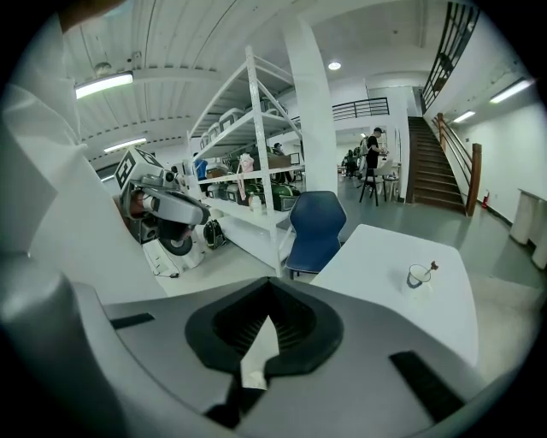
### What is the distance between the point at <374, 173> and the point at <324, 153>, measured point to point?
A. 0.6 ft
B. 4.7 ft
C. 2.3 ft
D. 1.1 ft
B.

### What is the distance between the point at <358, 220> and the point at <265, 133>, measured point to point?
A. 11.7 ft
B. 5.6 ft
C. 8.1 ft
B.

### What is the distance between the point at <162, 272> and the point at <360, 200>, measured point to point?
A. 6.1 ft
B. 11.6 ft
B.

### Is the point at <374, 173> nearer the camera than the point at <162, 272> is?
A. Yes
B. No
B.

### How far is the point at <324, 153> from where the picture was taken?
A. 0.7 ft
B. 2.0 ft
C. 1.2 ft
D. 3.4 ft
D.

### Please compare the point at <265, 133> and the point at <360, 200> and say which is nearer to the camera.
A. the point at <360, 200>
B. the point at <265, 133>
B.

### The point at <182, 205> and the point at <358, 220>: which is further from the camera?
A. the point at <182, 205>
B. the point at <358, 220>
B.

